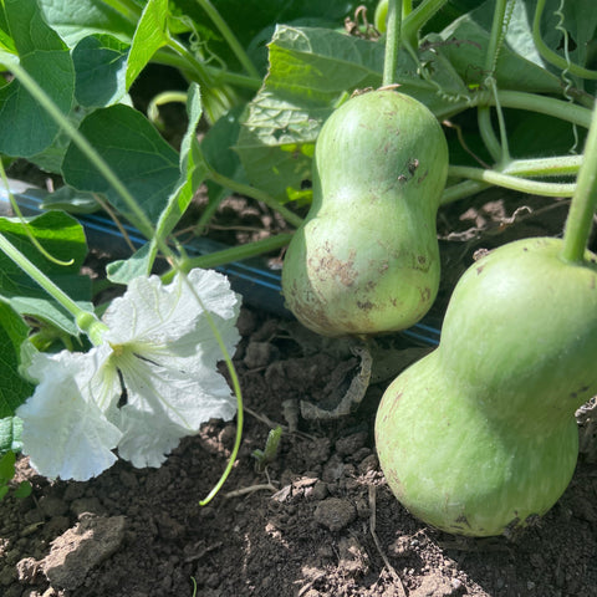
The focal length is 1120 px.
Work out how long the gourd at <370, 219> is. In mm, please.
141

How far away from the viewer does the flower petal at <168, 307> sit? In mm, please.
610

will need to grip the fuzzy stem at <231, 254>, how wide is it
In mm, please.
9

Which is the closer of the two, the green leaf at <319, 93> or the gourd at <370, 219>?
gourd

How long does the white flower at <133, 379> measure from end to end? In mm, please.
145

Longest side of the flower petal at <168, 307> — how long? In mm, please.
70

